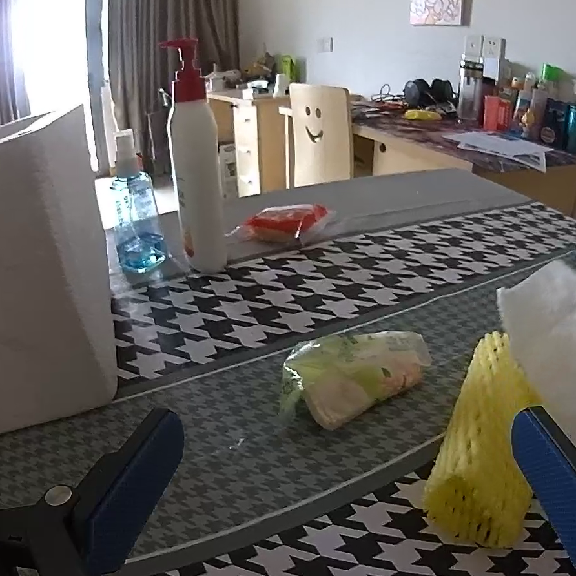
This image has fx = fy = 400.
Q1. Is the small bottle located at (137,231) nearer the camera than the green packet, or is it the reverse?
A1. The green packet.

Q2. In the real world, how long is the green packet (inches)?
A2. 3.1 in.

